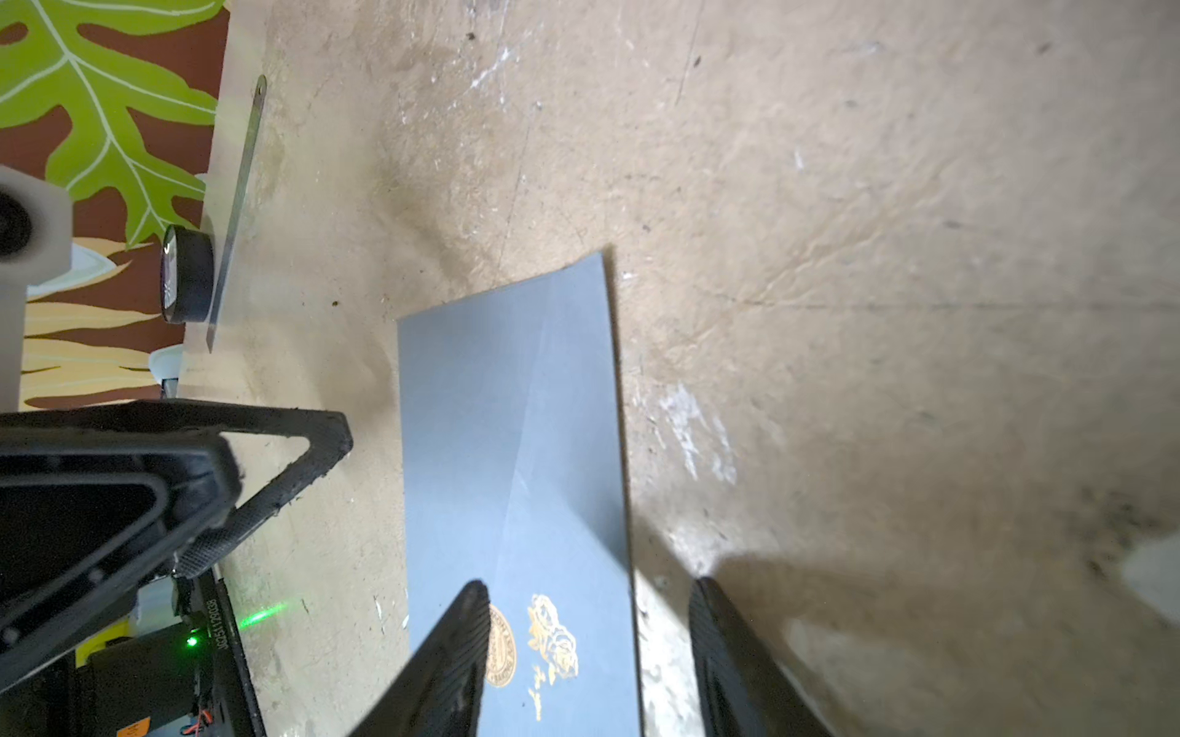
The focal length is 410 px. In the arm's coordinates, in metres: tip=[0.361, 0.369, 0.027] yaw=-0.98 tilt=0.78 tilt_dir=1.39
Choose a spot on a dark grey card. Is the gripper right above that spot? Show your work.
Dark grey card: pixel (506, 359)
Going straight down, the gripper lands at: (628, 575)
Offset right in the picture ≈ -0.046 m
Offset up in the picture ≈ 0.055 m
Picture right, in the arm's axes = (cos(yaw), sin(yaw)) = (cos(-0.98), sin(-0.98)) = (0.557, -0.830)
Picture up, in the arm's axes = (-sin(yaw), cos(yaw)) = (0.830, 0.557)
Move = offset right × picture right + offset up × picture up = -0.046 × (0.557, -0.830) + 0.055 × (0.830, 0.557) = (0.020, 0.069) m
Goal = tip + move = (0.361, 0.369) + (0.020, 0.069) = (0.381, 0.438) m
Length of the move = √(0.020² + 0.069²) = 0.072 m
Lined up (within 0.02 m)? 0.072 ≥ 0.02, so no
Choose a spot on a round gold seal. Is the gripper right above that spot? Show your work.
Round gold seal: pixel (501, 643)
Going straight down, the gripper lands at: (628, 575)
Offset right in the picture ≈ -0.050 m
Offset up in the picture ≈ -0.034 m
Picture right, in the arm's axes = (cos(yaw), sin(yaw)) = (cos(-0.98), sin(-0.98)) = (0.557, -0.830)
Picture up, in the arm's axes = (-sin(yaw), cos(yaw)) = (0.830, 0.557)
Move = offset right × picture right + offset up × picture up = -0.050 × (0.557, -0.830) + (-0.034) × (0.830, 0.557) = (-0.056, 0.023) m
Goal = tip + move = (0.361, 0.369) + (-0.056, 0.023) = (0.305, 0.392) m
Length of the move = √((-0.056)² + 0.023²) = 0.061 m
Lined up (within 0.02 m)? 0.061 ≥ 0.02, so no
